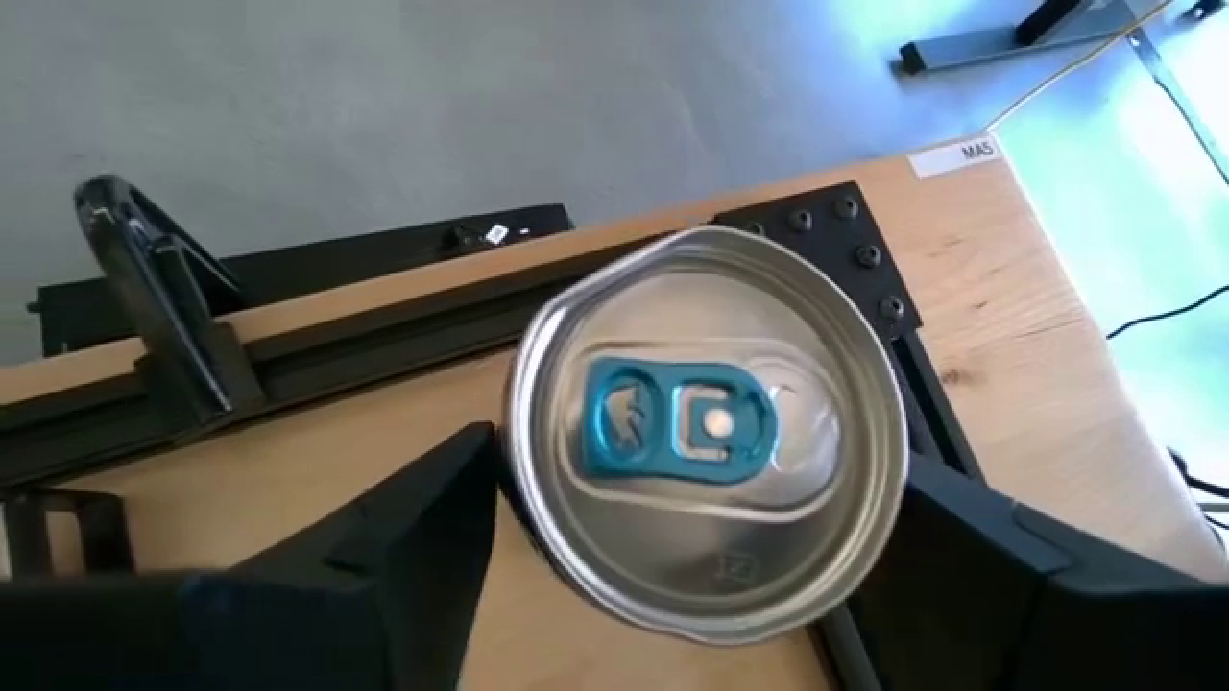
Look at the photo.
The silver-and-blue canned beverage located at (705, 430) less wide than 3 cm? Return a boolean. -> false
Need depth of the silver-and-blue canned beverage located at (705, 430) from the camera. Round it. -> 0.08 m
